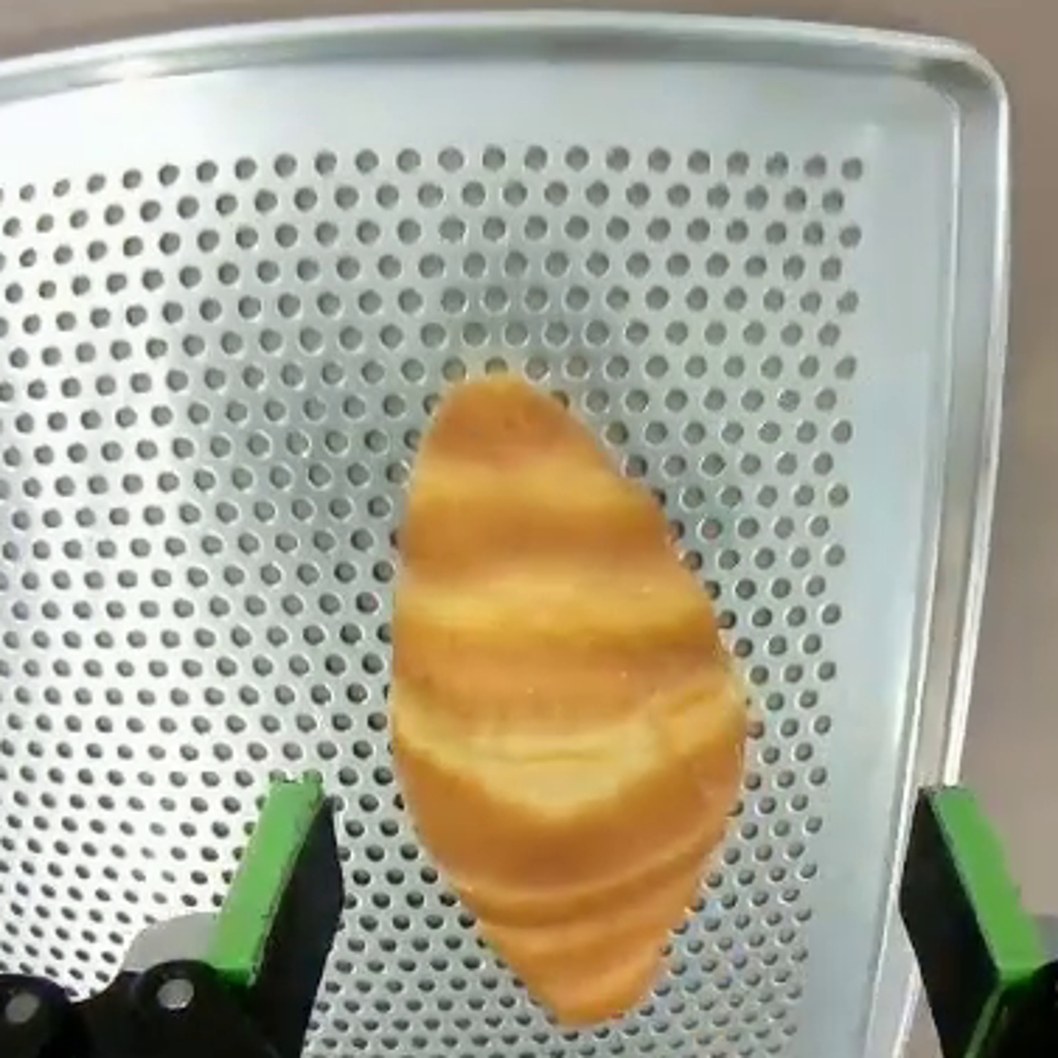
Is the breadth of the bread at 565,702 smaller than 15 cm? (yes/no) Yes
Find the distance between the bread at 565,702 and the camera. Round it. 7 in
